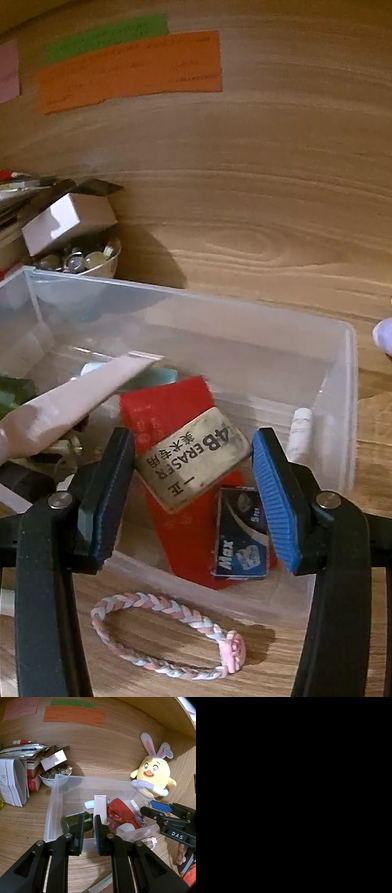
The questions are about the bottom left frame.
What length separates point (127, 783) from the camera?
10.62 inches

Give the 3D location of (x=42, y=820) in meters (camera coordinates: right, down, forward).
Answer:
(-0.126, 0.060, 0.181)

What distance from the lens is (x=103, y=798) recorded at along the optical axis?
0.244 meters

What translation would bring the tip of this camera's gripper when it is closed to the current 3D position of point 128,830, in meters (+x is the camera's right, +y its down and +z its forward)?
(0.073, 0.037, 0.040)

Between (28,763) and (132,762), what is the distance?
1.318 ft

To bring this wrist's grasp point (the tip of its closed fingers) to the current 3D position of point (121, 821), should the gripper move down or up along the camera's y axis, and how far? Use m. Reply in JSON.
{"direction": "down", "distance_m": 0.030}

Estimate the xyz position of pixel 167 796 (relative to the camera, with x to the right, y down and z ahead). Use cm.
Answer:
(33.2, 0.6, 34.5)

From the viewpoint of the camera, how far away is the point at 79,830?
8.5 centimetres

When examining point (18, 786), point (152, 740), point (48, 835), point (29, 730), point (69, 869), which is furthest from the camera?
point (152, 740)

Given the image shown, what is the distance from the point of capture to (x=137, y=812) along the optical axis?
0.872 feet

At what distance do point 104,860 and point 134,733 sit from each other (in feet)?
1.396

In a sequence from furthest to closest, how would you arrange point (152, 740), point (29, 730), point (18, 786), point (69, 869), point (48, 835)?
1. point (152, 740)
2. point (29, 730)
3. point (18, 786)
4. point (69, 869)
5. point (48, 835)

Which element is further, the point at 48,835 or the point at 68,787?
the point at 68,787

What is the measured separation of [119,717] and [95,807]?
1.068ft

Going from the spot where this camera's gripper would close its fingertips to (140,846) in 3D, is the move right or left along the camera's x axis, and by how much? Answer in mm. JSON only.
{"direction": "right", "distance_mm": 47}

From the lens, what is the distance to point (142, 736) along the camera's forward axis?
0.300 metres

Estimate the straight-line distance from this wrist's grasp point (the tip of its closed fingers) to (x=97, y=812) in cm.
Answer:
6.6

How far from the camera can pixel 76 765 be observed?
328mm

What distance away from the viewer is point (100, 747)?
311mm

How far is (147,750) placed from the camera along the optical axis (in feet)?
1.119

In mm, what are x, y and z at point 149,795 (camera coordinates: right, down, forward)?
(152, 2, 244)

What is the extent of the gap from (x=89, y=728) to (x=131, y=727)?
6.59 inches

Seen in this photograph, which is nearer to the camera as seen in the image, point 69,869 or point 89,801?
point 69,869

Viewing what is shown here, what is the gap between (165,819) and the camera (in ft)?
0.385

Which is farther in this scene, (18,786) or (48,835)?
(18,786)

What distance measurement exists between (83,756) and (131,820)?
0.266 meters

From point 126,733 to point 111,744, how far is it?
86mm
